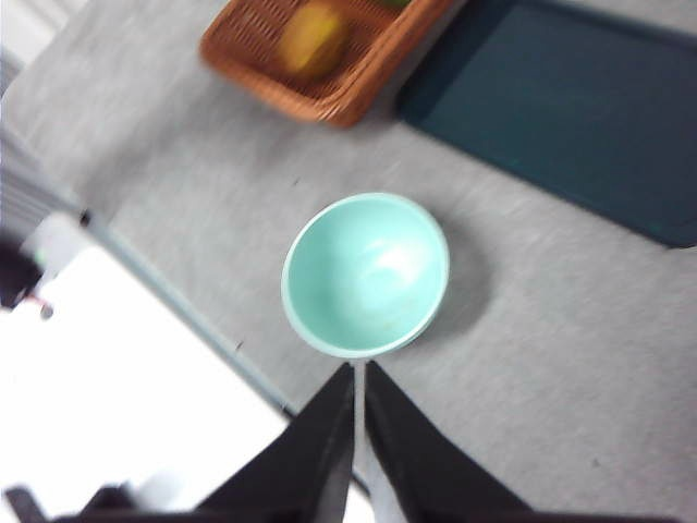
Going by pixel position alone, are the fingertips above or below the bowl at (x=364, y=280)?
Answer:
Below.
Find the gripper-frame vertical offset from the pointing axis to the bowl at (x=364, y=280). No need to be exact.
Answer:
3 inches down.
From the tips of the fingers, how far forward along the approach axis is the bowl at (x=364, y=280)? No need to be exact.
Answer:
10 inches.
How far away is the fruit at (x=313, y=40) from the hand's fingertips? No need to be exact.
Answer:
15 inches.
